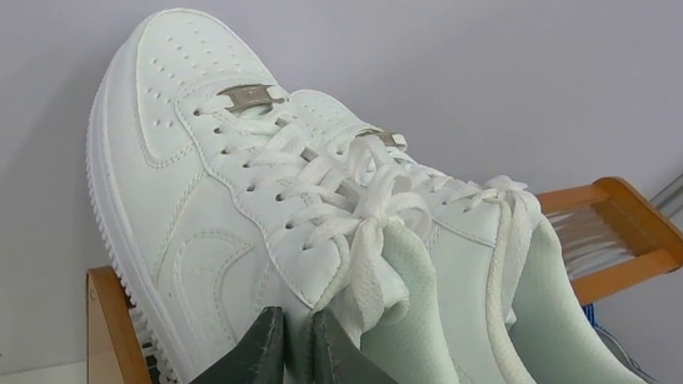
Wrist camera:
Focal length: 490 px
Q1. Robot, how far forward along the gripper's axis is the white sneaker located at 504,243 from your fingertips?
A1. approx. 42mm

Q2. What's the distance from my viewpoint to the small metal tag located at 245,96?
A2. approx. 213mm

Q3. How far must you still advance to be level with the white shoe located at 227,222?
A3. approx. 43mm

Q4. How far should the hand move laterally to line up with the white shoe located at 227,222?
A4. left 26mm

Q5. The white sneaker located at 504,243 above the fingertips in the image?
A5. yes

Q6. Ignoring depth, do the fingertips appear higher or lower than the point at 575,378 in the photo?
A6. higher

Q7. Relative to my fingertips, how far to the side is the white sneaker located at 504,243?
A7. right 78mm

